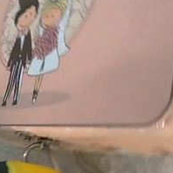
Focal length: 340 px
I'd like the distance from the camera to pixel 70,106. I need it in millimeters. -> 217 millimeters
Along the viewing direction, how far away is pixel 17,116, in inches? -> 9.9 inches
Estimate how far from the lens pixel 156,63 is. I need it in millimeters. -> 185 millimeters
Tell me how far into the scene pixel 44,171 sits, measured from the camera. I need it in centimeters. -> 23.3 centimeters
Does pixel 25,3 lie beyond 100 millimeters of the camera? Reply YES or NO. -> YES
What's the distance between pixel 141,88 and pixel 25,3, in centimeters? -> 15.8 centimeters
